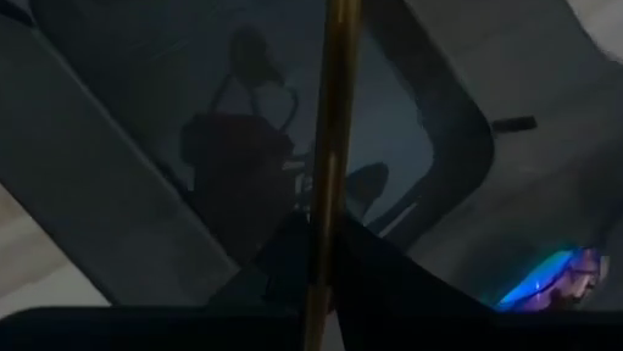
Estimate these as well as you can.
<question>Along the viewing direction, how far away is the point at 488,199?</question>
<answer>Roughly 18.0 cm.</answer>
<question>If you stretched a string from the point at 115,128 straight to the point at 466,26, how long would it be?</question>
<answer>Roughly 15.0 cm.</answer>
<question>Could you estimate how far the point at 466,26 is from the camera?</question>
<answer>Roughly 17.2 cm.</answer>
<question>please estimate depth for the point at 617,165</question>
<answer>Roughly 19.3 cm.</answer>
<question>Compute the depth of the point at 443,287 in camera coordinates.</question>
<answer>Roughly 6.8 cm.</answer>
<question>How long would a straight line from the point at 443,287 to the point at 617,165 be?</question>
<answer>Roughly 17.6 cm.</answer>
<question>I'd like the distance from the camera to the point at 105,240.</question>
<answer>Roughly 14.4 cm.</answer>
